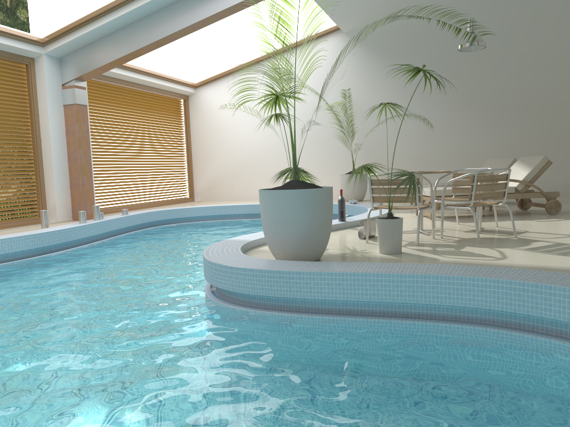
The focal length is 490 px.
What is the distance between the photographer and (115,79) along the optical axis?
11022 mm

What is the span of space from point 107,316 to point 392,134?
9655mm

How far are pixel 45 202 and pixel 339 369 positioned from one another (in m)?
8.13

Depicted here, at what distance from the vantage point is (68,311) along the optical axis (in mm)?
3983

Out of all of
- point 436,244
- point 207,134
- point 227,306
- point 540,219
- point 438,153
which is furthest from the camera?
point 207,134

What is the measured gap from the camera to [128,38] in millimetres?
8663

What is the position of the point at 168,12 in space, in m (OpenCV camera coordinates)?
(-1.96, -3.40, 8.35)

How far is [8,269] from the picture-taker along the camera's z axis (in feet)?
19.7

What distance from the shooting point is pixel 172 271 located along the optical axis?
545cm

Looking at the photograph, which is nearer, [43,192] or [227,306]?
[227,306]

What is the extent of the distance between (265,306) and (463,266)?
1.50m

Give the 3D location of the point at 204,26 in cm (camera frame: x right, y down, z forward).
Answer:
(-138, -320, 843)

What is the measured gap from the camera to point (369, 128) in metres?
12.3

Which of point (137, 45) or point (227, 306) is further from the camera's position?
point (137, 45)

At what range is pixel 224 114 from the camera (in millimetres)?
13619

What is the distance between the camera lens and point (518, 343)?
2.89 meters

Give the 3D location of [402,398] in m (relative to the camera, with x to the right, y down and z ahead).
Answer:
(0.54, 0.85, 2.27)

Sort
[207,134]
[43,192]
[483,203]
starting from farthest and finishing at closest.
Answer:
[207,134], [43,192], [483,203]

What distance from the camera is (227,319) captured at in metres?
3.60

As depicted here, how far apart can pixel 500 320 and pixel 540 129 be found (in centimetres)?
930

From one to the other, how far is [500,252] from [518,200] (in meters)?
4.01

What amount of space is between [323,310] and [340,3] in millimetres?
8435

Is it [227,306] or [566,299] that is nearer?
[566,299]
